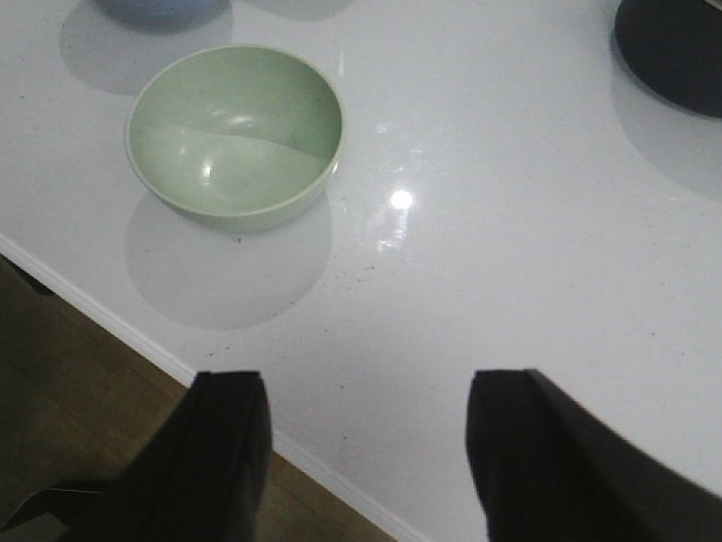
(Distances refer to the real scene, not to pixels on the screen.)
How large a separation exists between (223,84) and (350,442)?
0.25m

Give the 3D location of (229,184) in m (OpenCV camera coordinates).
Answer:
(-0.092, -0.061, 0.407)

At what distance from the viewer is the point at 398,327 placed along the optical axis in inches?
14.45

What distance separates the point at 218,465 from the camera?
0.09 meters

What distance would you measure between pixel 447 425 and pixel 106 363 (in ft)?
2.96

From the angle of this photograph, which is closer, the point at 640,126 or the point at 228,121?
the point at 228,121

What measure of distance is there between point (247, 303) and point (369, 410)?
102mm

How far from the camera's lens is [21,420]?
102.7 centimetres

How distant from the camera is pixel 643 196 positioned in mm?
418

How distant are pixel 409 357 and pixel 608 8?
36.3cm

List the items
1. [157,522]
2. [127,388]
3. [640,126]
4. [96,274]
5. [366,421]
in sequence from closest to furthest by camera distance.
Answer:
[157,522] < [366,421] < [96,274] < [640,126] < [127,388]

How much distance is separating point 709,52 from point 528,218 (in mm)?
166

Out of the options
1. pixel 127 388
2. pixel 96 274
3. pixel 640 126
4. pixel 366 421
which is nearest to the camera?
pixel 366 421

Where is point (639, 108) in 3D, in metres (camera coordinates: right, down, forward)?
(0.215, -0.125, 0.454)

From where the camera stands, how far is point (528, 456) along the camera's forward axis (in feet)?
0.29

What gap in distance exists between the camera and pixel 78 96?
438 mm

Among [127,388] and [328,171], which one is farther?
[127,388]

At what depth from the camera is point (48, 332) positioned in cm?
109.7

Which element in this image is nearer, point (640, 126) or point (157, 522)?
point (157, 522)

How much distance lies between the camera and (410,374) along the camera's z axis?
355 millimetres

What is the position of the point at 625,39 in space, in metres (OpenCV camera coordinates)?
(0.209, -0.183, 0.464)

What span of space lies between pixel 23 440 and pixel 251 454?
1.10 m

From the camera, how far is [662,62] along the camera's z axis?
1.427ft
